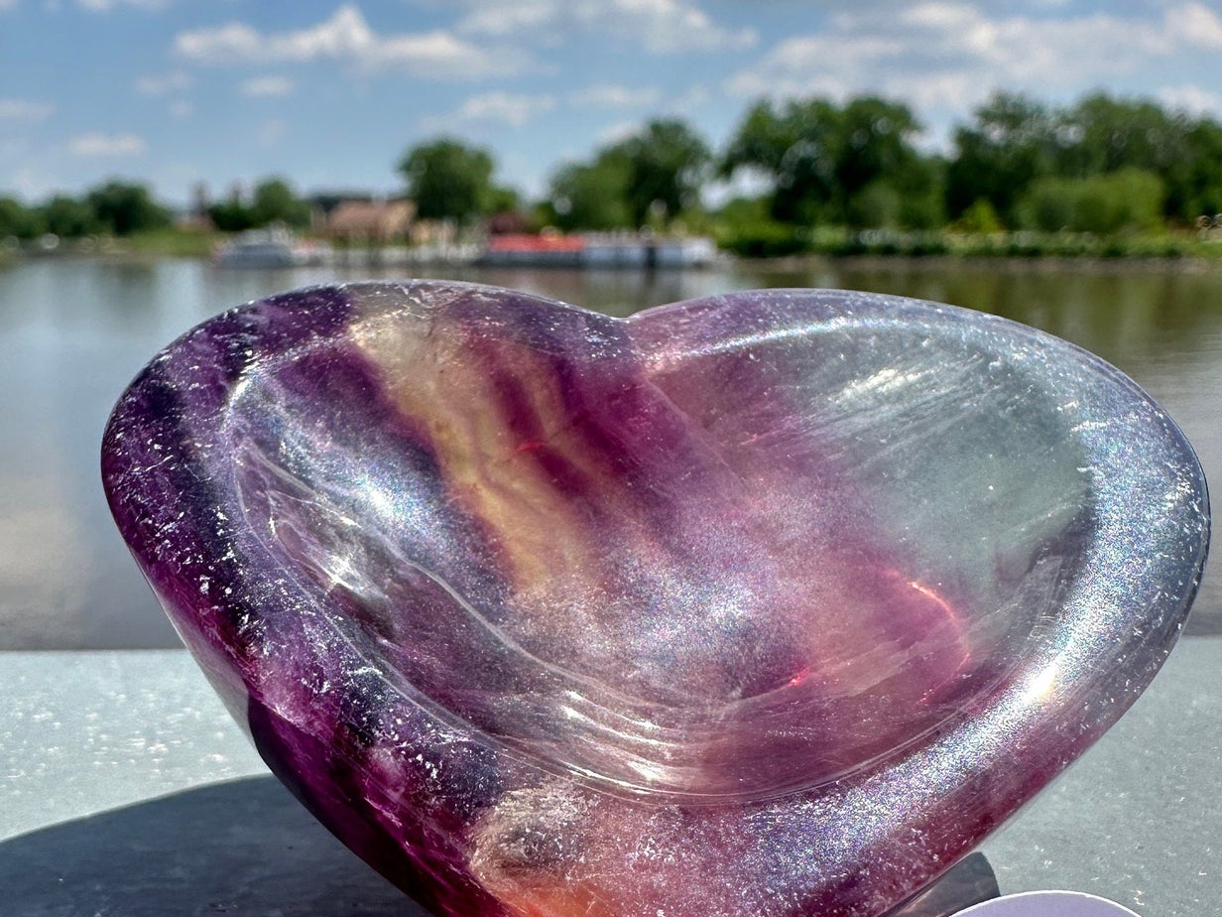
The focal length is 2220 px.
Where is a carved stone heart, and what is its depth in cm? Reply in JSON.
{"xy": [659, 598], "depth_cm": 16.1}
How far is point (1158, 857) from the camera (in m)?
0.159
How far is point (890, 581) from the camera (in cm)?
16.1
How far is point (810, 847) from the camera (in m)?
0.153
